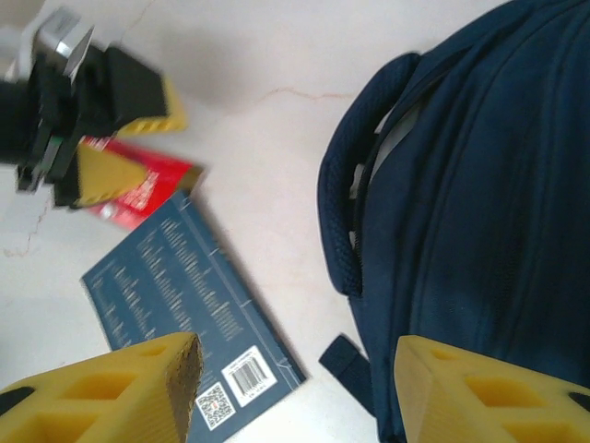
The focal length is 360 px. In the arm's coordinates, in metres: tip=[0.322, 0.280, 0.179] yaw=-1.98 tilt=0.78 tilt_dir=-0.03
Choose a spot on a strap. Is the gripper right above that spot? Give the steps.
Strap: pixel (343, 360)
Going straight down, the gripper lands at: (380, 328)
Gap right in the picture ≈ -0.026 m
Gap up in the picture ≈ -0.021 m
Picture right, in the arm's axes = (cos(yaw), sin(yaw)) = (cos(-1.98), sin(-1.98)) = (-0.398, -0.917)
Picture up, in the arm's axes = (-sin(yaw), cos(yaw)) = (0.917, -0.398)
Move = gap right · picture right + gap up · picture up = -0.026 · (-0.398, -0.917) + (-0.021) · (0.917, -0.398) = (-0.009, 0.032) m
Goal = tip + move = (0.322, 0.280) + (-0.009, 0.032) = (0.313, 0.312) m
Length of the move = √((-0.009)² + 0.032²) = 0.033 m
Lined up (within 0.02 m)? 0.033 ≥ 0.02, so no
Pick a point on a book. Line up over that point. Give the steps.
Book: pixel (169, 281)
Going straight down, the gripper lands at: (380, 328)
Gap right in the picture ≈ -0.171 m
Gap up in the picture ≈ 0.035 m
Picture right, in the arm's axes = (cos(yaw), sin(yaw)) = (cos(-1.98), sin(-1.98)) = (-0.398, -0.917)
Picture up, in the arm's axes = (-sin(yaw), cos(yaw)) = (0.917, -0.398)
Move = gap right · picture right + gap up · picture up = -0.171 · (-0.398, -0.917) + 0.035 · (0.917, -0.398) = (0.100, 0.143) m
Goal = tip + move = (0.322, 0.280) + (0.100, 0.143) = (0.422, 0.423) m
Length of the move = √(0.100² + 0.143²) = 0.174 m
Lined up to begin with (within 0.02 m)? 0.174 ≥ 0.02, so no
